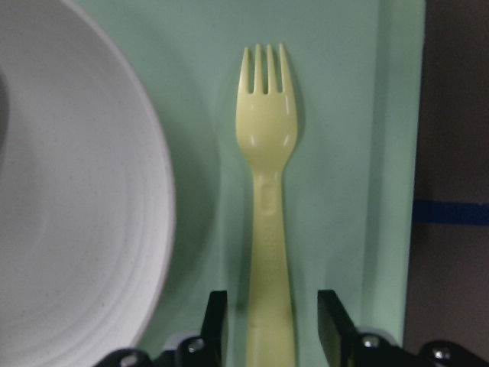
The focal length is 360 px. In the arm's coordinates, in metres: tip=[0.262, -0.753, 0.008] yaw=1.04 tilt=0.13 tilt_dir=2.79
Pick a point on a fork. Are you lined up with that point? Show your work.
Fork: pixel (265, 114)
Going straight down, the gripper lands at: (272, 312)
Error right in the image ≈ -0.002 m
Error up in the image ≈ 0.090 m
Image right, in the arm's axes = (cos(yaw), sin(yaw)) = (cos(1.04), sin(1.04)) = (0.506, 0.862)
Image up, in the arm's axes = (-sin(yaw), cos(yaw)) = (-0.862, 0.506)
Move = error right × image right + error up × image up = -0.002 × (0.506, 0.862) + 0.090 × (-0.862, 0.506) = (-0.079, 0.044) m
Goal = tip + move = (0.262, -0.753) + (-0.079, 0.044) = (0.183, -0.709) m
Length of the move = √((-0.079)² + 0.044²) = 0.090 m
Lined up (within 0.02 m)? 0.090 ≥ 0.02, so no
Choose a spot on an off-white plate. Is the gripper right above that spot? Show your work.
Off-white plate: pixel (87, 193)
Going straight down, the gripper lands at: (272, 312)
Error right in the image ≈ -0.083 m
Error up in the image ≈ 0.056 m
Image right, in the arm's axes = (cos(yaw), sin(yaw)) = (cos(1.04), sin(1.04)) = (0.506, 0.862)
Image up, in the arm's axes = (-sin(yaw), cos(yaw)) = (-0.862, 0.506)
Move = error right × image right + error up × image up = -0.083 × (0.506, 0.862) + 0.056 × (-0.862, 0.506) = (-0.090, -0.043) m
Goal = tip + move = (0.262, -0.753) + (-0.090, -0.043) = (0.172, -0.796) m
Length of the move = √((-0.090)² + (-0.043)²) = 0.100 m
Lined up (within 0.02 m)? 0.100 ≥ 0.02, so no
